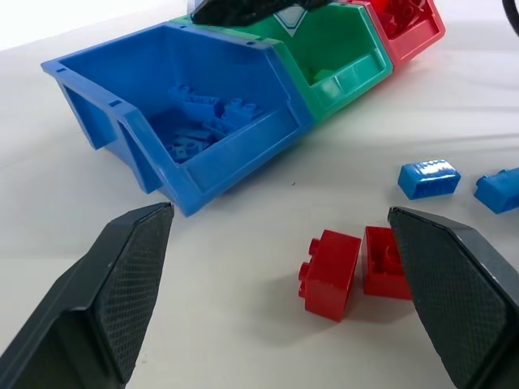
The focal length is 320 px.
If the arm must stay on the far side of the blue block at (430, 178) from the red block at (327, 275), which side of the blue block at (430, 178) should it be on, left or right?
Right
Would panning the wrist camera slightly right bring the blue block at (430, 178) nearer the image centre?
Yes
